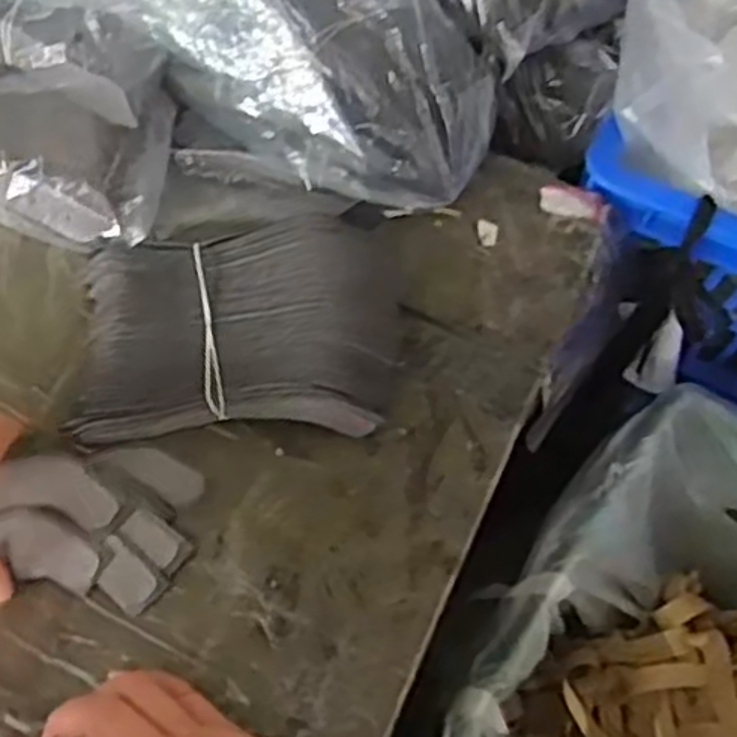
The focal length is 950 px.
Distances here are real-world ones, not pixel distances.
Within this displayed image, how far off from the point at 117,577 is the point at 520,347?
25.7cm

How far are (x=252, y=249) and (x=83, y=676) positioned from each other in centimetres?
24.3

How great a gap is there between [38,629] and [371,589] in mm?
166

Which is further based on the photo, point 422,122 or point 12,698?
point 422,122

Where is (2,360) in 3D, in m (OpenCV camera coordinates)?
(-0.211, -0.004, 0.520)

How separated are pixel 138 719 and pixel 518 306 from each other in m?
0.32

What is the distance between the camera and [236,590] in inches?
18.60

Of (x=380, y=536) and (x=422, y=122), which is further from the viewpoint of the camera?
(x=422, y=122)

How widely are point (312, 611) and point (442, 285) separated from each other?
0.700 ft

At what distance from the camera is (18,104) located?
0.54 m

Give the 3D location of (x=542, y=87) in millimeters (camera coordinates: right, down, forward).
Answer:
(115, -191, 659)

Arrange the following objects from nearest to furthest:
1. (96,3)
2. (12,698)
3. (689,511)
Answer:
(12,698), (96,3), (689,511)

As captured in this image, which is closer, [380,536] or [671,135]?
[380,536]

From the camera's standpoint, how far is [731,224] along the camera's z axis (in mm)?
607

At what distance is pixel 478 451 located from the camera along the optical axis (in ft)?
1.73

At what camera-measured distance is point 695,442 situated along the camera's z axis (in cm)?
69.4

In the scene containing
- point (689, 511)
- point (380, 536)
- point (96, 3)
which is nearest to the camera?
point (380, 536)

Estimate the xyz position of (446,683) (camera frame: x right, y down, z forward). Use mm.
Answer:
(43, 187, 583)

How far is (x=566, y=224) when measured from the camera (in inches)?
23.95

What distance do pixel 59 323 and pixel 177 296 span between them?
0.08m

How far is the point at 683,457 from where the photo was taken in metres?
0.71

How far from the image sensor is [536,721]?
853 millimetres

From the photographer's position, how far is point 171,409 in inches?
19.29
